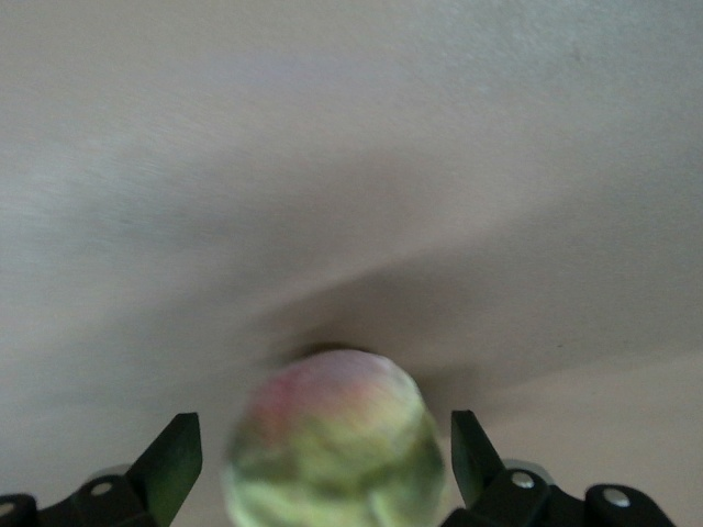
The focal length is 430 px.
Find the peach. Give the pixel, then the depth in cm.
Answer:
(335, 439), 12.9 cm

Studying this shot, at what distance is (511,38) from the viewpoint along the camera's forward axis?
0.439 feet

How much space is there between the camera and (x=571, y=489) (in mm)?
190

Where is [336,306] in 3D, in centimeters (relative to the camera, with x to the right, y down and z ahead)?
(-0.7, 1.6, 16.6)

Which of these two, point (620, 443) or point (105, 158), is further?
point (620, 443)

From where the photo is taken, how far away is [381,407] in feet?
0.45

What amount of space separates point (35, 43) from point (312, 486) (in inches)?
6.63

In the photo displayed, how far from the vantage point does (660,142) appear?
142 mm

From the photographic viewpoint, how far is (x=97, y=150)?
0.15 m

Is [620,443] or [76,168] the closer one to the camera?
[76,168]

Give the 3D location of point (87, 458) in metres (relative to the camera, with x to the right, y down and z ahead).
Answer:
(-0.126, 0.091, 0.198)

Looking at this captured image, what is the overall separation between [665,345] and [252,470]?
0.528ft

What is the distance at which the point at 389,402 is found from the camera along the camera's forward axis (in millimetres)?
139

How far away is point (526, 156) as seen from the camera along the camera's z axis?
14.5 cm

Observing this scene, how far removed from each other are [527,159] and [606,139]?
0.03m

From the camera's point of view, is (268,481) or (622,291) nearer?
(268,481)

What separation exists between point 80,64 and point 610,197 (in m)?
0.19

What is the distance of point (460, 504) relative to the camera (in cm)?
19.4
